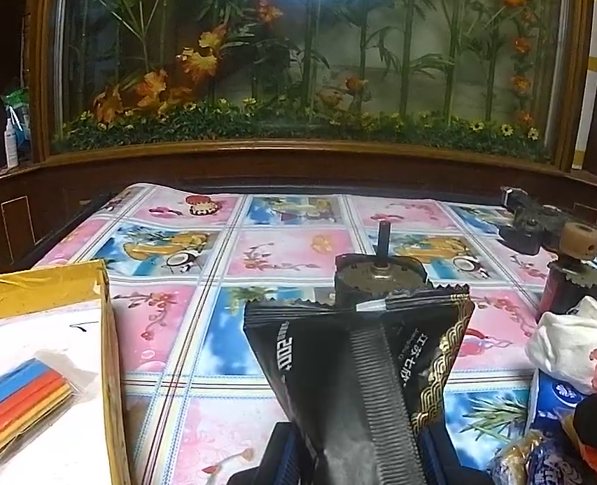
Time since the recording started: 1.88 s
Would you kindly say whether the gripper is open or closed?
Partly open, around a packet
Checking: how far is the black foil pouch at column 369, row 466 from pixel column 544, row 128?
160.5 cm
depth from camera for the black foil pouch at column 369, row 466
7.9 cm
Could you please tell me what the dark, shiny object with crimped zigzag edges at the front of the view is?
It is a sealed foil packet.
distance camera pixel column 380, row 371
9.8 cm
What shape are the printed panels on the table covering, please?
Roughly square or rectangular
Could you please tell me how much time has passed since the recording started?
1.88 seconds have passed since the recording started.
